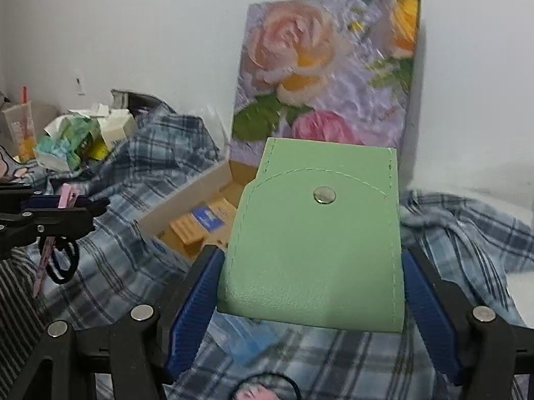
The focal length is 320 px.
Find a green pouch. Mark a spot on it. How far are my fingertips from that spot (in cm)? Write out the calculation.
Where the fingertips would meet: at (312, 254), depth ≈ 12.9 cm
Green pouch: at (306, 261), depth ≈ 11.6 cm
Forward = object depth - fingertip depth = 11.6 - 12.9 = -1.3 cm
Right of the fingertips ≈ -0.2 cm
Down from the fingertips ≈ -0.1 cm
Total distance = √(forward² + right² + down²) = √((-1.3)² + (-0.2)² + (-0.1)²) = 1.3 cm
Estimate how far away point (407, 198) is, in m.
0.426
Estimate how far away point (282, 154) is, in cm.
16.1
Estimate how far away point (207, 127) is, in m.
0.651
